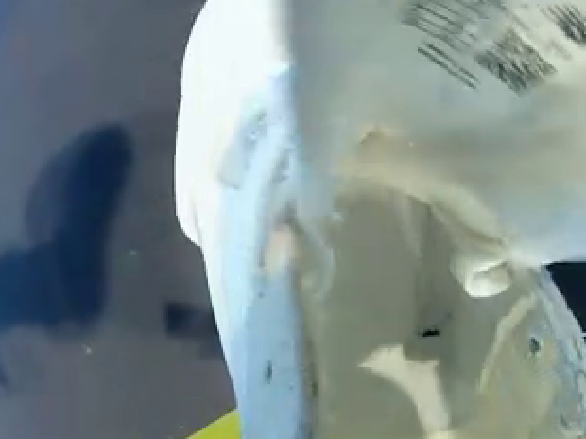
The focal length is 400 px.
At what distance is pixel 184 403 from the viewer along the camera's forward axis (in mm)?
193

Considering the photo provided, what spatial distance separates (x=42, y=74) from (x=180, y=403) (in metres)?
0.218

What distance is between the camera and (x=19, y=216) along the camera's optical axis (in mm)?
208

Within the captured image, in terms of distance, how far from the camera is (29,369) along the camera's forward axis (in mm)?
209

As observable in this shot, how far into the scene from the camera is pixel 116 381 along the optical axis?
19.9cm

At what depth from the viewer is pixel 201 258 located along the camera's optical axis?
0.191 metres

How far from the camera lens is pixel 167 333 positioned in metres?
0.194

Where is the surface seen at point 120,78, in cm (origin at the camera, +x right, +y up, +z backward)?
(-9.4, 8.0, -19.8)

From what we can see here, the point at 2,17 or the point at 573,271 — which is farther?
the point at 2,17

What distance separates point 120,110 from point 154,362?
0.138 meters

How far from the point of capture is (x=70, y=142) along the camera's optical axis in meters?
0.202

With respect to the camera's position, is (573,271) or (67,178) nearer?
(573,271)

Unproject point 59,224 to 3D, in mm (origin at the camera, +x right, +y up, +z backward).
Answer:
(-134, 0, -204)

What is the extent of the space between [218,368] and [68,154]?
147 mm

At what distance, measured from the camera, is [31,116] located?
207 mm

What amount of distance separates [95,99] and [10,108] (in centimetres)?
7.6

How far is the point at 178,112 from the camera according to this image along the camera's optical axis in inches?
7.59

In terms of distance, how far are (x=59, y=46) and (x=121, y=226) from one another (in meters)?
0.127

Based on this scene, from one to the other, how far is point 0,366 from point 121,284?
13.4 centimetres

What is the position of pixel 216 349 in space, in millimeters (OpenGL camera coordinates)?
(-38, -65, -190)

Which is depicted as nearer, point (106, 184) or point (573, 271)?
point (573, 271)
